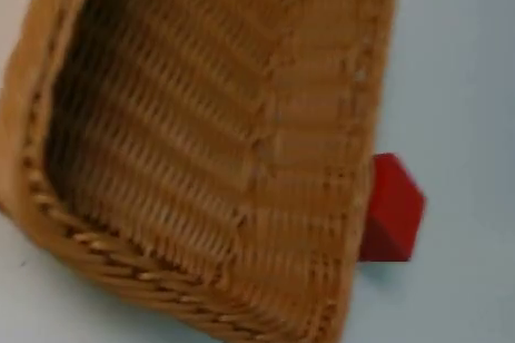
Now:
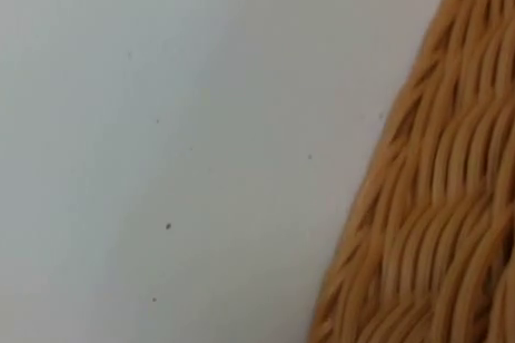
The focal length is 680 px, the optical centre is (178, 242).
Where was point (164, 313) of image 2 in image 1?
out of view
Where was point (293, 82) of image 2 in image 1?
out of view
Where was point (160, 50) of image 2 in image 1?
out of view
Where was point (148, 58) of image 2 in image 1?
out of view
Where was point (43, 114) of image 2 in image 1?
out of view
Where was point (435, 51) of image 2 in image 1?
out of view
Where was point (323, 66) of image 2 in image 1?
out of view
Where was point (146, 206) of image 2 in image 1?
out of view
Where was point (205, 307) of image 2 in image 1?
out of view
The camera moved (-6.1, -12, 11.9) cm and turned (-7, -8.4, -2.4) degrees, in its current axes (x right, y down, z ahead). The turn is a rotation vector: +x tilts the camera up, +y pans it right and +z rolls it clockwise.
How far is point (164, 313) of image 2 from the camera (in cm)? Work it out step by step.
Same point in image 1: out of view, so can't triangulate
Depth by eye ≈ 13.6 cm
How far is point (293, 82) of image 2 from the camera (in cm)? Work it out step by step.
Same point in image 1: out of view, so can't triangulate
Depth by eye ≈ 15.0 cm
